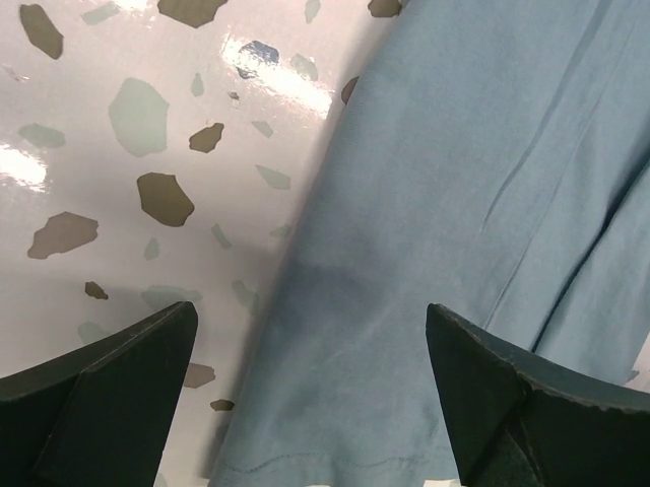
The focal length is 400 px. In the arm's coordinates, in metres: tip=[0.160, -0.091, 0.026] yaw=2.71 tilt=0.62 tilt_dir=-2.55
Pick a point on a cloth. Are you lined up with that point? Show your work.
Cloth: at (489, 152)
Where the gripper would land if lowered vertically: (293, 289)
Gap right in the image ≈ 0.095 m
Gap up in the image ≈ 0.054 m
Image right, in the arm's axes = (cos(yaw), sin(yaw)) = (cos(2.71), sin(2.71)) = (-0.908, 0.418)
Image up, in the arm's axes = (-sin(yaw), cos(yaw)) = (-0.418, -0.908)
Move = gap right × image right + gap up × image up = 0.095 × (-0.908, 0.418) + 0.054 × (-0.418, -0.908) = (-0.109, -0.009) m
Target = tip + move = (0.160, -0.091) + (-0.109, -0.009) = (0.051, -0.100) m
Length of the move = √((-0.109)² + (-0.009)²) = 0.109 m
Lined up (within 0.02 m)? 0.109 ≥ 0.02, so no
